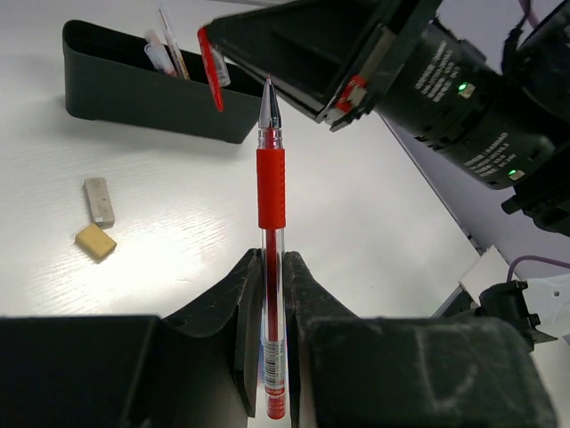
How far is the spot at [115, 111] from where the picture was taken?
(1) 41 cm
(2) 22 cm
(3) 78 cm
1

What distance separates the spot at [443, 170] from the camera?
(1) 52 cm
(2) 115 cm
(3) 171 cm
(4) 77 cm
4

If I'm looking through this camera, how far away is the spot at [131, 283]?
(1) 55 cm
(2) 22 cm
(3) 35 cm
3

